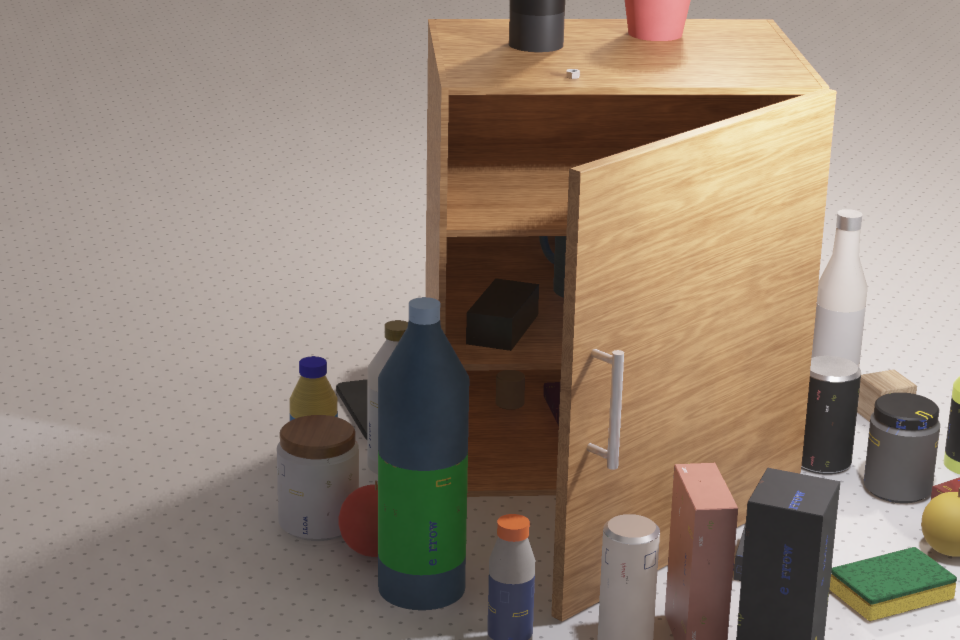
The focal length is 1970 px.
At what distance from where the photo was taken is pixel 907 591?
76.79 inches

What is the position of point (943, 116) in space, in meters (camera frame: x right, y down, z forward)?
(0.834, -0.366, 3.537)

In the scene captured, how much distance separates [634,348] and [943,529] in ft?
1.353

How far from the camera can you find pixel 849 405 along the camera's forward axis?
2.202m

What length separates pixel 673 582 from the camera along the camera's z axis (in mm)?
1902

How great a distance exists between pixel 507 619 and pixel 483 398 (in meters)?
0.563

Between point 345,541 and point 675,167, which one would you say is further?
point 345,541

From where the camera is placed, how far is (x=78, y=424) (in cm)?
231.4

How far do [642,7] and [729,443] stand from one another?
1.604 ft

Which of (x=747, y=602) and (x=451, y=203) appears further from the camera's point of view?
(x=451, y=203)

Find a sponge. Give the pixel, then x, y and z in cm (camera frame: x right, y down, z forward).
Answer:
[892,583], at (41.2, 26.3, 196.3)

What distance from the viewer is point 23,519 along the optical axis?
2.101 m

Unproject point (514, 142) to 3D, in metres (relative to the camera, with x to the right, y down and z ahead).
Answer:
(0.040, -0.208, 2.300)

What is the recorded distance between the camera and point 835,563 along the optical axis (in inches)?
80.66

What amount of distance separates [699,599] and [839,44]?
235.8 cm

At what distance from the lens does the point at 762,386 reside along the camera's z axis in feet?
6.773

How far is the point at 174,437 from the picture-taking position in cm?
228.8

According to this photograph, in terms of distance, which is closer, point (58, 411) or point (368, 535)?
point (368, 535)
